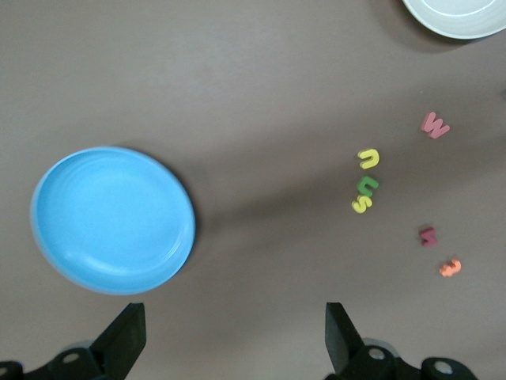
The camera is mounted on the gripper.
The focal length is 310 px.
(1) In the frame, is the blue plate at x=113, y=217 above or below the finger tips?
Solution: above
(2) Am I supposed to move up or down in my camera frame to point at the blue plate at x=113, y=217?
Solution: up
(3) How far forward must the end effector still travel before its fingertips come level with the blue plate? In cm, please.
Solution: 23.8 centimetres
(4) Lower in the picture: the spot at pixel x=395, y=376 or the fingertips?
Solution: the spot at pixel x=395, y=376
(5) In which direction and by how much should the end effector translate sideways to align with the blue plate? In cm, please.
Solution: 17.7 centimetres left
